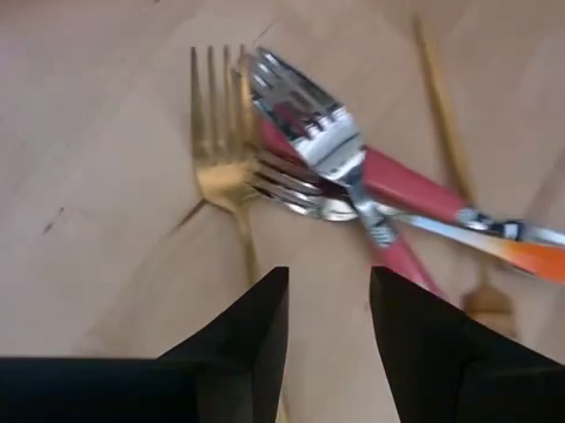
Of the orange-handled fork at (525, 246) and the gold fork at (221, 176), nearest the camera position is the gold fork.
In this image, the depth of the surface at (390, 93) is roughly 0.177 metres.
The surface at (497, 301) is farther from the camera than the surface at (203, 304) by 0.039 metres.
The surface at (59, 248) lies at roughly 0.139 metres from the camera.
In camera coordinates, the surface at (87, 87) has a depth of 0.142 metres.
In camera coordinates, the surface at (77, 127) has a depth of 0.141 metres.
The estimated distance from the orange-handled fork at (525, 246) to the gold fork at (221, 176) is 0.146 metres.
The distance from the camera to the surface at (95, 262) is 0.143 metres.
